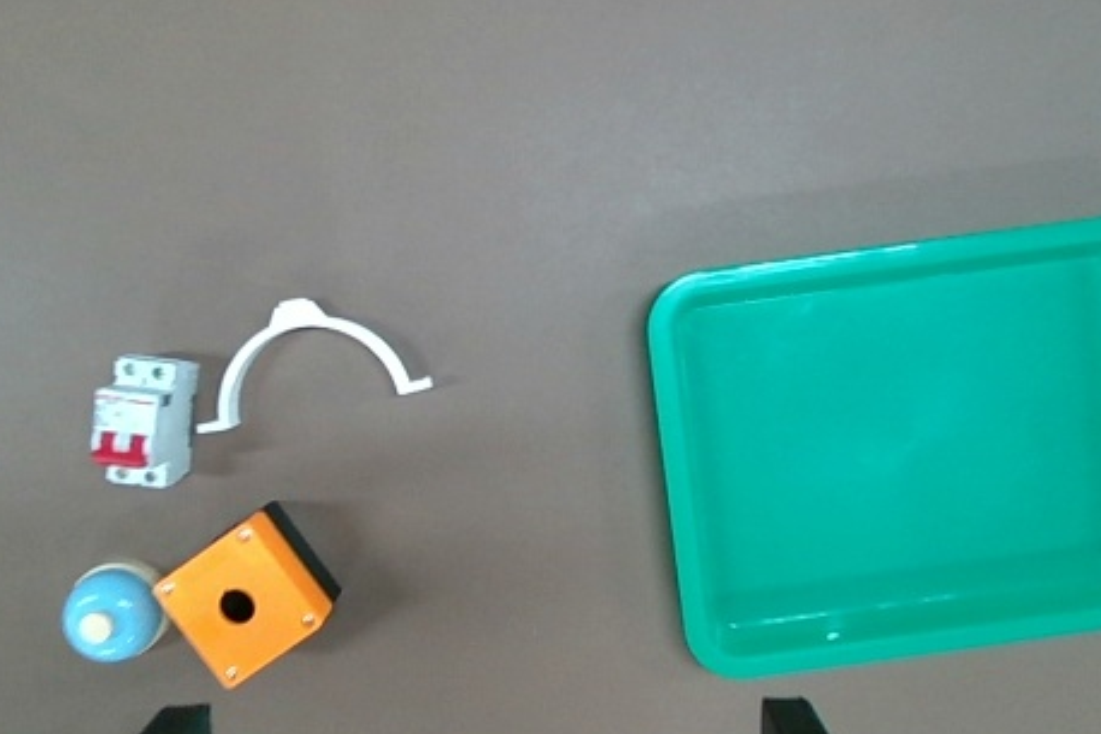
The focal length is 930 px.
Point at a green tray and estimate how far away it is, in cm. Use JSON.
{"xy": [924, 453], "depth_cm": 61.2}
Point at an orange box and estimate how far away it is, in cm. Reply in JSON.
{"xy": [251, 593], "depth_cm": 55.4}
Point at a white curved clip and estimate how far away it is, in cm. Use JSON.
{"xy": [294, 314], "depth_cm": 58.6}
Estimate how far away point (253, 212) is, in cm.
59.2
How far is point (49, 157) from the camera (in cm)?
58.7
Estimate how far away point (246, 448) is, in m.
0.609
